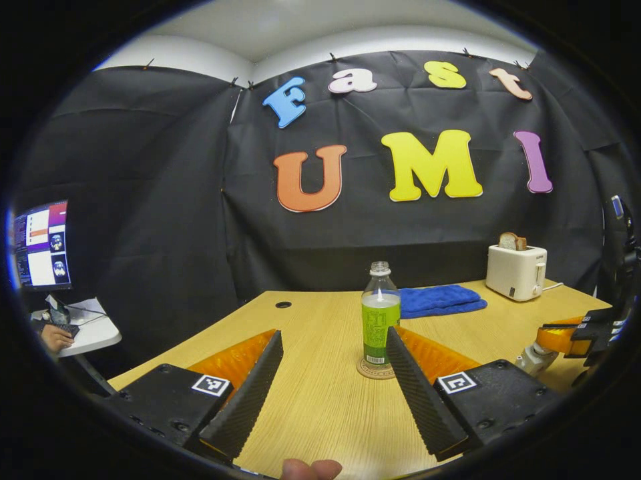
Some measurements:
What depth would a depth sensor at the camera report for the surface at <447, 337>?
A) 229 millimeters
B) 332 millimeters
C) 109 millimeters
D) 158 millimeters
B)
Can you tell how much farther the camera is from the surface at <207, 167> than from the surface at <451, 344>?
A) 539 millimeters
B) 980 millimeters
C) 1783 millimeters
A)
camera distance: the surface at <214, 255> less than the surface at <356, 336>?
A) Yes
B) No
B)
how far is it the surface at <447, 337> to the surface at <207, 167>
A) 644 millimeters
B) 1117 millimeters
B)
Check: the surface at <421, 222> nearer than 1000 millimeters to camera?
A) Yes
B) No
A)
